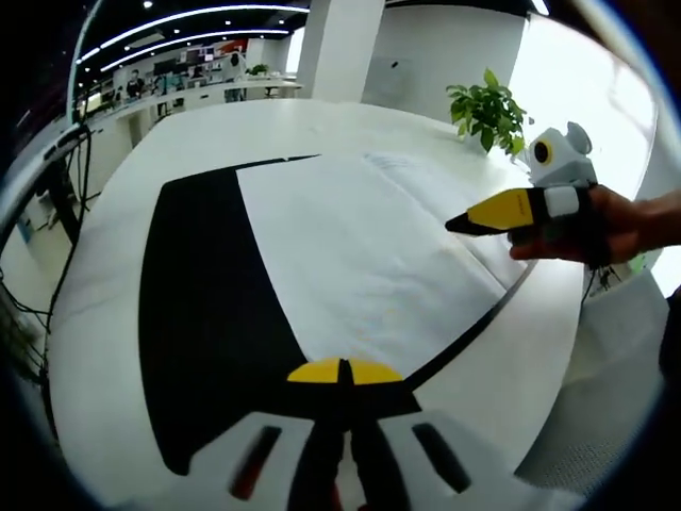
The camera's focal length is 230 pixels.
[request] I'm wondering how far the spot at (508,341) is from the spot at (498,209).
A) 0.18 metres B) 0.12 metres
[reply] B
[request] From this vantage point, how far off is the spot at (352,299)?
A) 0.51 metres B) 0.28 metres C) 0.92 metres D) 0.15 metres
[reply] D
[request] Which is further into the scene, the spot at (498,418) or the spot at (508,341)?
A) the spot at (508,341) B) the spot at (498,418)
[reply] A
[request] What depth does the camera see the spot at (500,261) at?
A) 0.21 metres B) 0.11 metres
[reply] A
[request] Between the spot at (498,209) and the spot at (246,166), which is nearer the lens?
A) the spot at (498,209) B) the spot at (246,166)
[reply] A
[request] How far away from the viewer does the spot at (277,124) sit?
A) 0.66 metres B) 0.95 metres C) 0.31 metres D) 0.45 metres
[reply] D
[request] how far away is the spot at (277,124) from the spot at (352,299)
A) 0.49 metres B) 0.88 metres C) 1.60 metres D) 2.89 metres
[reply] A
